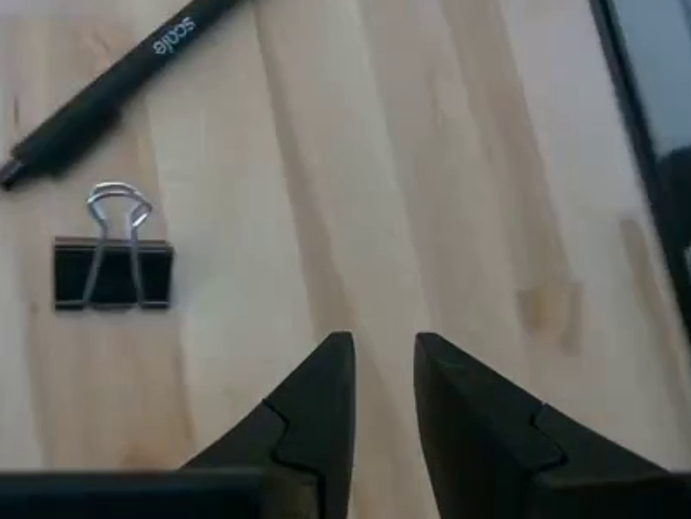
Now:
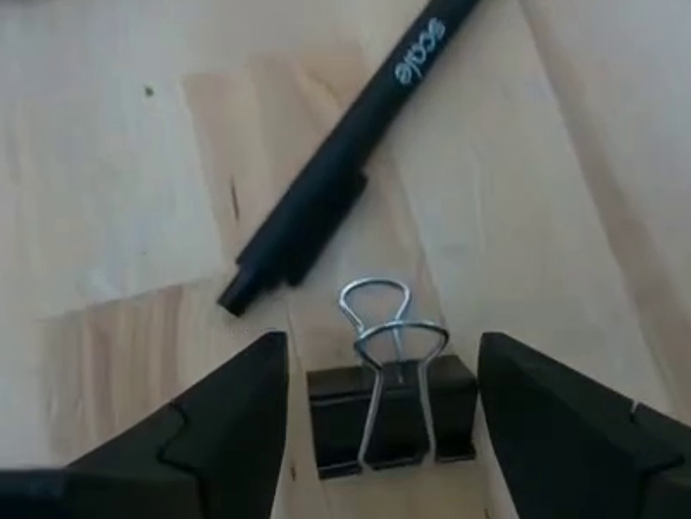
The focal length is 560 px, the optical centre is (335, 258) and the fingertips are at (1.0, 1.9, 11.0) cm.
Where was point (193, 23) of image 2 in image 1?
out of view
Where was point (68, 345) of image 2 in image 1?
out of view
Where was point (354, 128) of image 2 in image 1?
[117, 77]
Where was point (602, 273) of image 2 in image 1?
[279, 210]
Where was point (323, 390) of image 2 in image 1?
[64, 244]
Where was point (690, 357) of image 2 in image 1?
[325, 269]
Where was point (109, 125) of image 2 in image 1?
out of view
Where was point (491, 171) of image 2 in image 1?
[215, 129]
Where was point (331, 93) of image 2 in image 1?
[106, 51]
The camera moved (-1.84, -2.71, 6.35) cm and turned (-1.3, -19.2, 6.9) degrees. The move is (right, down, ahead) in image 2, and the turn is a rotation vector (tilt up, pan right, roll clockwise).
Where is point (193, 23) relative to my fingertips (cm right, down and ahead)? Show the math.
Same point in image 1: out of view, so can't triangulate
Depth by eye ≈ 13.5 cm
Right of the camera = (x − centre x) × depth ÷ focal length = (193 − 335) × 13.5 ÷ 560 = -3.4 cm
Down from the camera = (y − centre y) × depth ÷ focal length = (23 − 258) × 13.5 ÷ 560 = -5.7 cm
From the fingertips = (right, down, depth) − fingertips = (-3.4, -5.7, 13.5) − (1.0, 1.9, 11.0) = (-4.4, -7.6, 2.5) cm
If I closed now, would that point be between the fingertips? no
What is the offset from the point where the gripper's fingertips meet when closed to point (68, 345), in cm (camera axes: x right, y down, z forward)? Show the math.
Same point in image 1: out of view, so can't triangulate
Depth by eye ≈ 11.8 cm
Right of the camera = (x − centre x) × depth ÷ focal length = (68 − 335) × 11.8 ÷ 560 = -5.6 cm
Down from the camera = (y − centre y) × depth ÷ focal length = (345 − 258) × 11.8 ÷ 560 = 1.8 cm
From the fingertips = (right, down, depth) − fingertips = (-5.6, 1.8, 11.8) − (1.0, 1.9, 11.0) = (-6.6, -0.1, 0.8) cm
If I closed now, would that point be between the fingertips? no
